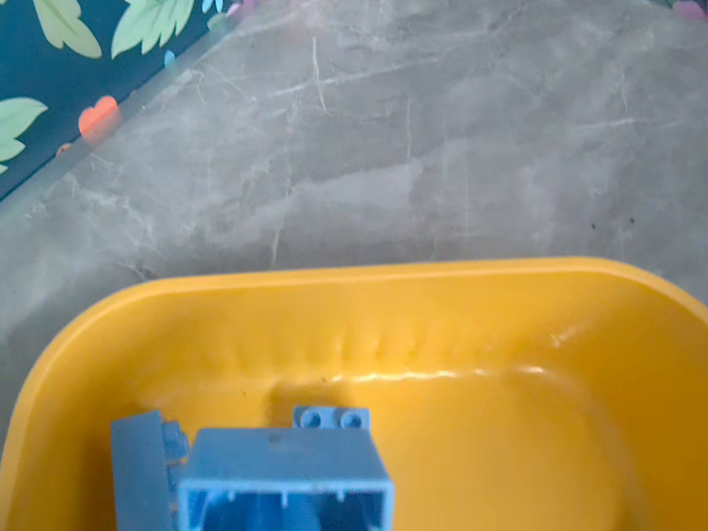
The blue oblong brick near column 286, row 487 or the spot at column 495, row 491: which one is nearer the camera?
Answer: blue oblong brick near column 286, row 487
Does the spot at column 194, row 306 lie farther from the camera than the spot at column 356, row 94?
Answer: No.
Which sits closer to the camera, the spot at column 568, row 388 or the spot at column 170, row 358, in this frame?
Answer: spot at column 170, row 358
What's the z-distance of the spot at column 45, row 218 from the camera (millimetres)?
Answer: 260
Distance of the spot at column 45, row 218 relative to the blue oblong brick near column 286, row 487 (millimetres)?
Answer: 258
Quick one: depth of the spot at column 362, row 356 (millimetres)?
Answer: 222
